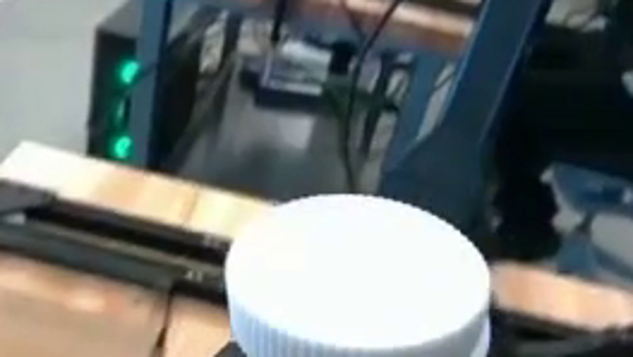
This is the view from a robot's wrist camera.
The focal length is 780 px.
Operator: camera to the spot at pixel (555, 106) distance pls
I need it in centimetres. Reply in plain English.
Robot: In this image, the depth of the spot at pixel (555, 106) is roughly 183.7 cm.
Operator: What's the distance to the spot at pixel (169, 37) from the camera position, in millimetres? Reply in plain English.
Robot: The spot at pixel (169, 37) has a depth from the camera of 1905 mm.
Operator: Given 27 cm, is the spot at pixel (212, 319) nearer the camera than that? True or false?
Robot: False.
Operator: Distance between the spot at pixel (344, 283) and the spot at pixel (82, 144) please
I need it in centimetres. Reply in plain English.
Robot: The 3D distance between the spot at pixel (344, 283) and the spot at pixel (82, 144) comes to 263.8 cm.
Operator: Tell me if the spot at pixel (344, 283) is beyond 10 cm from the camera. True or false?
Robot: False.
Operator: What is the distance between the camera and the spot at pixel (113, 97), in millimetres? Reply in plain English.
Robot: The camera is separated from the spot at pixel (113, 97) by 2165 mm.
